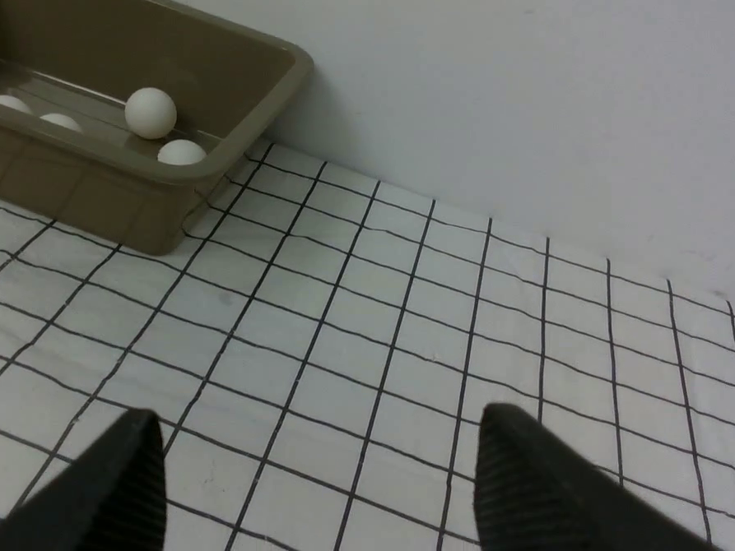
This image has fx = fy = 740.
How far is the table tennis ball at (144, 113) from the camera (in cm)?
56.9
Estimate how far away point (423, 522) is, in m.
0.377
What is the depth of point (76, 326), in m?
0.430
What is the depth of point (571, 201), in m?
0.584
